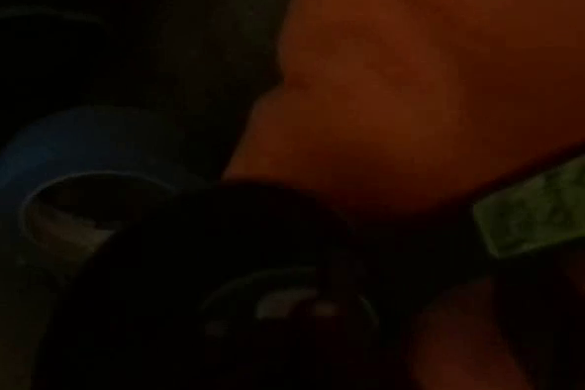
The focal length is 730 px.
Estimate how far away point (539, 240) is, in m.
0.150
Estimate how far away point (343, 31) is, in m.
0.179
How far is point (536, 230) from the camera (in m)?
0.150
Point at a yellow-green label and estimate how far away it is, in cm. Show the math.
Pixel: (549, 210)
Edge pixels: (534, 176), (562, 242)
Size in the image = √((562 - 534)² + (242 - 176)²) = 72 px
True size ≈ 1.4 cm
Distance from the camera = focal length · true size / size in the image = 730 · 1.4 / 72 = 14.2 cm
